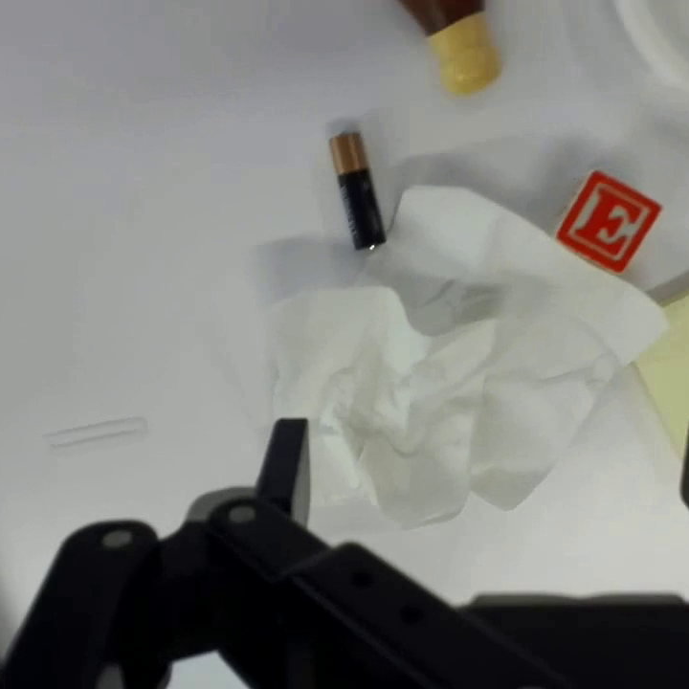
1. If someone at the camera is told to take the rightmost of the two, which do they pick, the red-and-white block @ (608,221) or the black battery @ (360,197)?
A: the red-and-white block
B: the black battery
A
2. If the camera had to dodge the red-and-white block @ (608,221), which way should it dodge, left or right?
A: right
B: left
B
